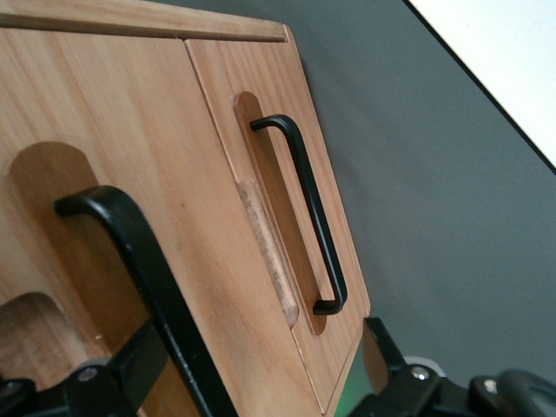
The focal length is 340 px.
Give the depth of the point at column 474, row 84 relative to the camera. (Unit: m) Round it. Just the number.

0.28

What depth would a depth sensor at the camera report for the point at column 323, row 183? (Unit: m) Round it. Just the number.

0.35

Find the depth of the point at column 367, row 327. (Unit: m) Round it. Just the number.

0.13

Depth reading at the point at column 33, row 389? (Unit: m) Round it. Just the number.

0.10

How much greater is the camera distance to the point at column 307, row 82 than to the point at column 225, row 157? (Unit: m) Round it. Just the number.

0.12

